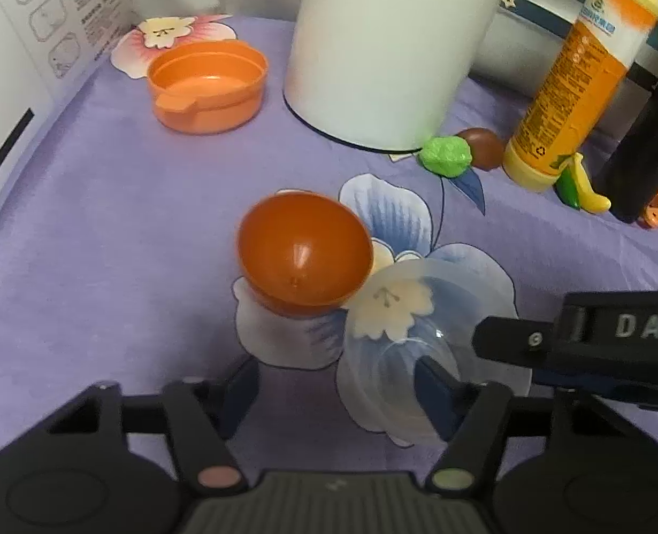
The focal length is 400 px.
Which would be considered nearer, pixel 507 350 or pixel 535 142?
pixel 507 350

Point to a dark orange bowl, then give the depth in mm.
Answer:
(305, 255), 207 mm

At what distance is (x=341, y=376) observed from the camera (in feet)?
0.615

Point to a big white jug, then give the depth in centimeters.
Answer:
(401,31), 21.7 centimeters

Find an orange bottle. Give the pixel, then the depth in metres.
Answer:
(588, 63), 0.207 metres

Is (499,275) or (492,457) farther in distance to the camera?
(499,275)

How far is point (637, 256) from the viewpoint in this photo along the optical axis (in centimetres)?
28.9

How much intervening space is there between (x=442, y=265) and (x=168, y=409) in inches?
7.59

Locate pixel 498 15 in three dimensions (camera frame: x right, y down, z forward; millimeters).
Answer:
(165, -245, 305)

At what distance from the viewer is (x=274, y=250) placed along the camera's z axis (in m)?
0.200

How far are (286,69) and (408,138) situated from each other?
132mm

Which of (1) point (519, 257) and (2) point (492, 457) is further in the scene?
(1) point (519, 257)

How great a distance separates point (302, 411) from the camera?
174 millimetres

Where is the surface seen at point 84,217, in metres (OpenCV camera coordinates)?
(-0.147, -0.029, 0.205)

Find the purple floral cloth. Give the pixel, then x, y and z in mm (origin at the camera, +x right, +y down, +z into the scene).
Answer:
[91,245], at (-135, -12, 197)

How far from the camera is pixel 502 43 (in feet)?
1.063

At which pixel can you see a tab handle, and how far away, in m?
(176, 102), 0.229 m

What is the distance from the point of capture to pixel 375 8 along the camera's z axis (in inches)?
8.14

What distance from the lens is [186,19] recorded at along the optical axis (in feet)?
1.106

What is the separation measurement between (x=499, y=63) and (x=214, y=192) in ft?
1.024

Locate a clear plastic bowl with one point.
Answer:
(417, 341)

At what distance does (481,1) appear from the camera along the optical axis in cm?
20.3

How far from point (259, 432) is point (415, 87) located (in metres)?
0.236
